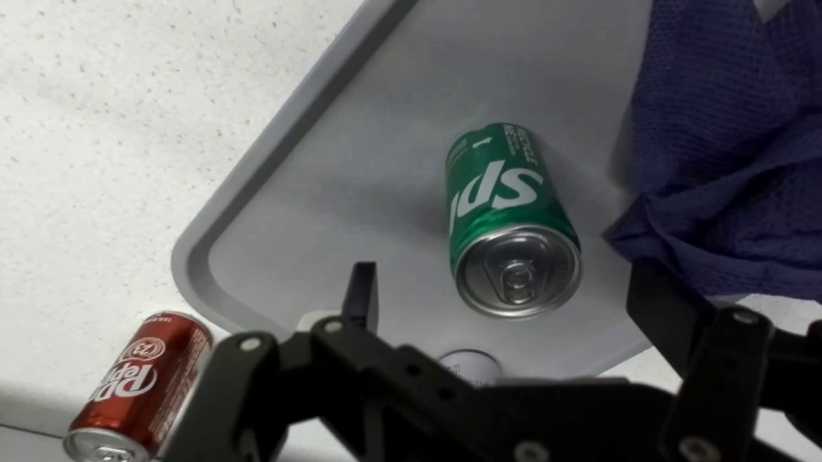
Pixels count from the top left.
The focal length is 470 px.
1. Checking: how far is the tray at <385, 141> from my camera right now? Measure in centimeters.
About 28.2 centimeters
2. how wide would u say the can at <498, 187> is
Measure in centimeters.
About 5.1 centimeters
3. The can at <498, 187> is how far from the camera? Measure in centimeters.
About 20.9 centimeters
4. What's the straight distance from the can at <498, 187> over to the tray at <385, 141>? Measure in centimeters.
About 9.7 centimeters
